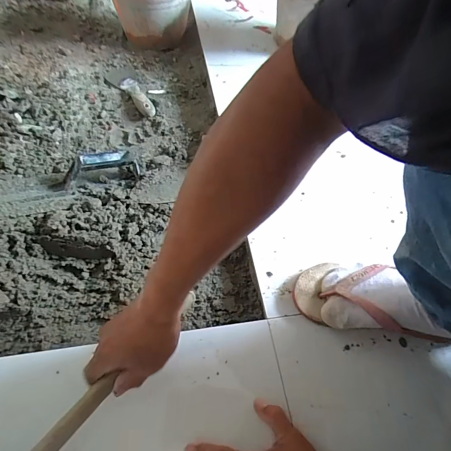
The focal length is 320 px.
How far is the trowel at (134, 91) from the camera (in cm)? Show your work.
Opposite edges: (110, 70), (155, 113)
Physical size ~ 14.8 cm
Size in the image = sqrt((155 - 110)**2 + (113 - 70)**2) = 62 px
Depth = focal length * physical size / size in the image = 320 * 14.8 / 62 = 76.4 cm
